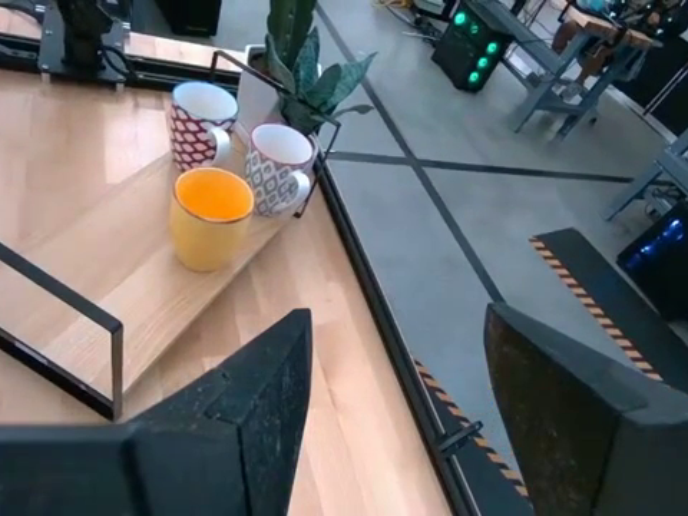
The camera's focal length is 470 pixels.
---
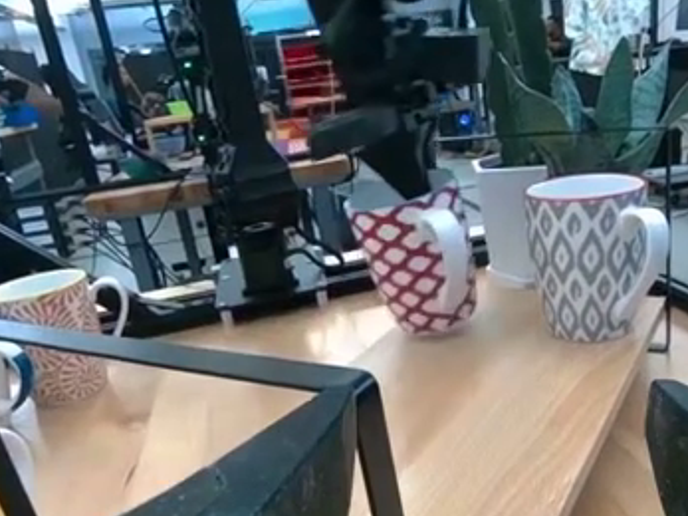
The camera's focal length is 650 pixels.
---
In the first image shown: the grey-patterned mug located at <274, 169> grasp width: 8 cm
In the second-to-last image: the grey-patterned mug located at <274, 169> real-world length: 12 cm
